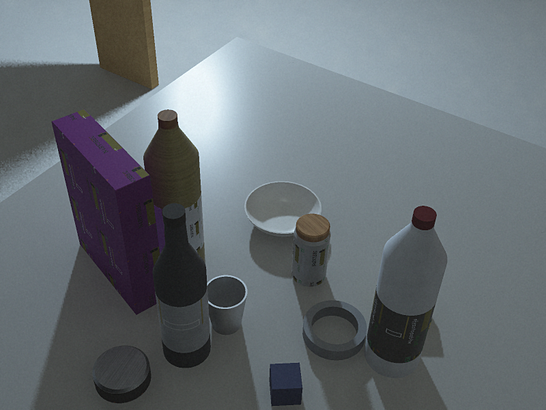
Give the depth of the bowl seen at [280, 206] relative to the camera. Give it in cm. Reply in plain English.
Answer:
It's 136.5 centimetres away.
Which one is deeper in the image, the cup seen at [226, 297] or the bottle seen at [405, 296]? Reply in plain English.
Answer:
The cup is deeper.
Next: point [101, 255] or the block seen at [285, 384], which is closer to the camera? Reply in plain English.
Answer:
I'd say the block seen at [285, 384].
